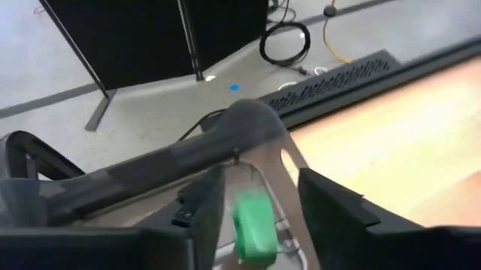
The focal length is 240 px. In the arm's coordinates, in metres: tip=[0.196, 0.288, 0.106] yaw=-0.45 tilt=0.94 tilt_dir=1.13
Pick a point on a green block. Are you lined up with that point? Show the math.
Green block: pixel (252, 224)
Where the gripper would land if it went straight down: (260, 209)
Gap right in the picture: about -0.005 m
Gap up in the picture: about -0.009 m
Picture right, in the arm's axes = (cos(yaw), sin(yaw)) = (cos(-0.45), sin(-0.45)) = (0.900, -0.435)
Picture up, in the arm's axes = (-sin(yaw), cos(yaw)) = (0.435, 0.900)
Move = gap right * picture right + gap up * picture up = -0.005 * (0.900, -0.435) + (-0.009) * (0.435, 0.900) = (-0.008, -0.006) m
New position = tip + move = (0.196, 0.288) + (-0.008, -0.006) = (0.188, 0.282) m
Length of the move = sqrt((-0.008)^2 + (-0.006)^2) = 0.010 m
Lined up (within 0.02 m)? 0.010 < 0.02, so yes
